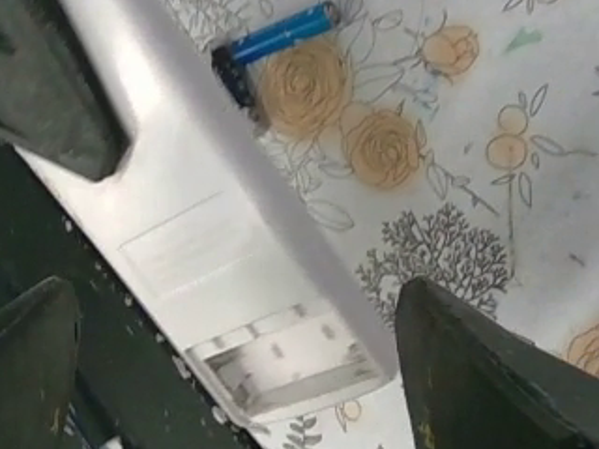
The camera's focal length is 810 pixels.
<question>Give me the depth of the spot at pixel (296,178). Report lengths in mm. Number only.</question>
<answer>298</answer>
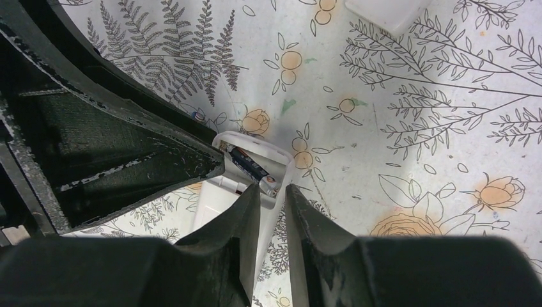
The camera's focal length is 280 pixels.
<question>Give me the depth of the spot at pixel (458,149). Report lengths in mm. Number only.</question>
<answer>145</answer>
